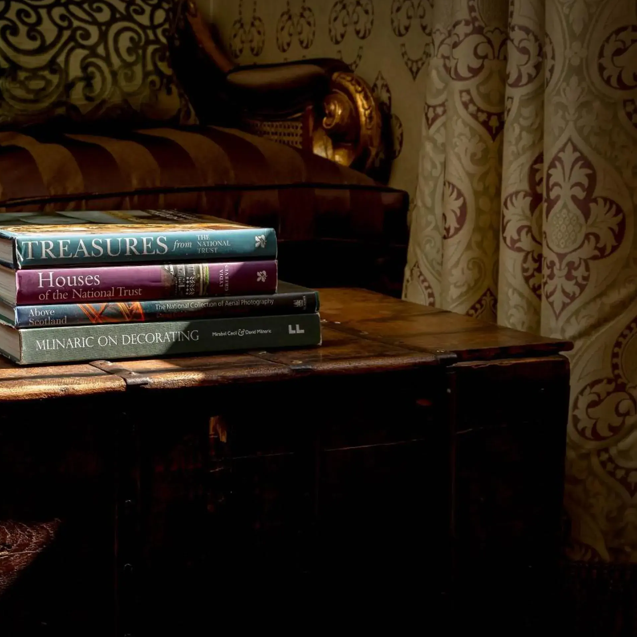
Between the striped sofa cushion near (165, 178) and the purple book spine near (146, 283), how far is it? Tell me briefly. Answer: Close to 0.76 meters.
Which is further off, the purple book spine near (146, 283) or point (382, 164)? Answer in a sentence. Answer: That's point (382, 164).
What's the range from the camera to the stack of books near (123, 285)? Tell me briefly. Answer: About 1.55 meters.
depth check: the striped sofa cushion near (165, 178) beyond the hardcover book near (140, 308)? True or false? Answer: true
